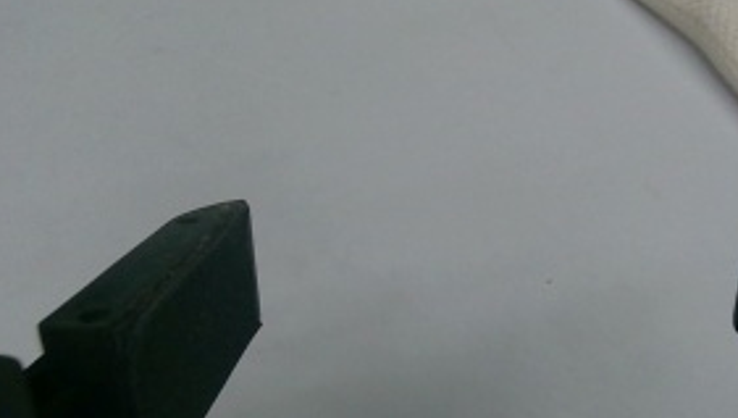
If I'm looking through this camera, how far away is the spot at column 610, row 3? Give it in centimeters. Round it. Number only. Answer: 27
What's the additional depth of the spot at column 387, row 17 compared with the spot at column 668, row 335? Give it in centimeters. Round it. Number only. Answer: 10
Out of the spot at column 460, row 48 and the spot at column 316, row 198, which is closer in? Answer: spot at column 316, row 198
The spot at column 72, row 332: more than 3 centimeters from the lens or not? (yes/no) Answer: yes
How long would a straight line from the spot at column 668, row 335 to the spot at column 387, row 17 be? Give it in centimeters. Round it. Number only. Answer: 18
